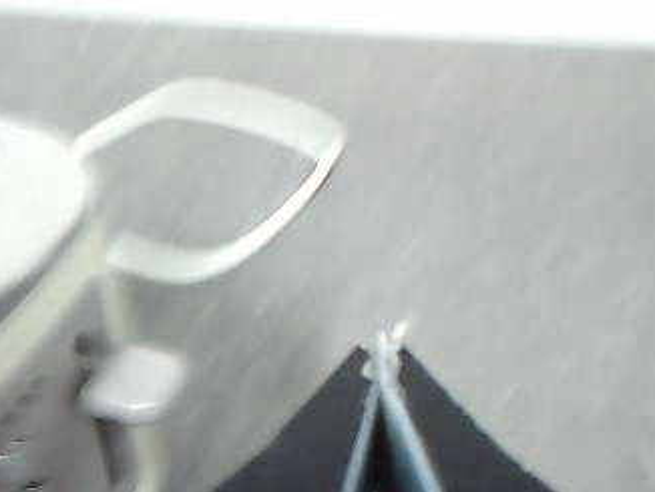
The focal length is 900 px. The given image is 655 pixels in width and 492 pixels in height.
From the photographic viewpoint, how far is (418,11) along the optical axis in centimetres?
73.8

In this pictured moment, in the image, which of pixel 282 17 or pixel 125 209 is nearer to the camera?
pixel 125 209

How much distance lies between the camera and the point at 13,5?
80.9 cm

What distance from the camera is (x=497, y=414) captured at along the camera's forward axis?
45.0 cm

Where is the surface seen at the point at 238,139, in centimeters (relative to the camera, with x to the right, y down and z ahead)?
(-6.3, -7.6, 64.4)

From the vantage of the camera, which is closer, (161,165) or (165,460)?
(165,460)

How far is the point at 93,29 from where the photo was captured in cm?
77.2

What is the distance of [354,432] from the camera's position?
103 mm

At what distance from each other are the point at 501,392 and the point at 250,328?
141 millimetres

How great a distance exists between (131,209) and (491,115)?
26.2cm

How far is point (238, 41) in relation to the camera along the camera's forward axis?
749 mm

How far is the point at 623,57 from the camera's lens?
70.5 cm

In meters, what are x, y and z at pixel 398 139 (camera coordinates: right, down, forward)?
(0.050, -0.076, 0.635)

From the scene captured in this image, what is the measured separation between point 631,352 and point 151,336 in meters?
0.258

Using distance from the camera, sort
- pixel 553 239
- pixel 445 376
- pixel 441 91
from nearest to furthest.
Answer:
pixel 445 376 → pixel 553 239 → pixel 441 91

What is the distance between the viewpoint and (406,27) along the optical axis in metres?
0.751

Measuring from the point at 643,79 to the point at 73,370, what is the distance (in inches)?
20.64

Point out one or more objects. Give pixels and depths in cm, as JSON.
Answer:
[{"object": "button", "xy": [135, 382], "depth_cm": 30.7}]
